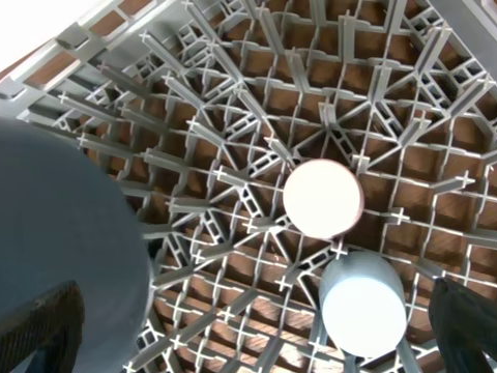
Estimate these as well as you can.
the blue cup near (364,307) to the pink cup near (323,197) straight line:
8.3 cm
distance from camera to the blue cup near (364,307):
23.8 cm
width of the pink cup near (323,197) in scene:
6.2 cm
